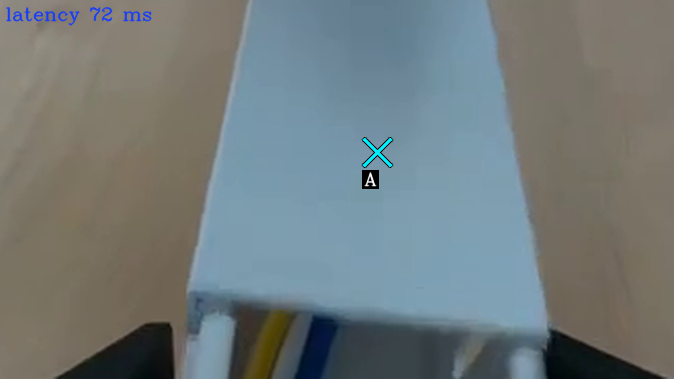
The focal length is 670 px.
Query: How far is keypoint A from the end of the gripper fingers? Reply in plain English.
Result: About 34 mm.
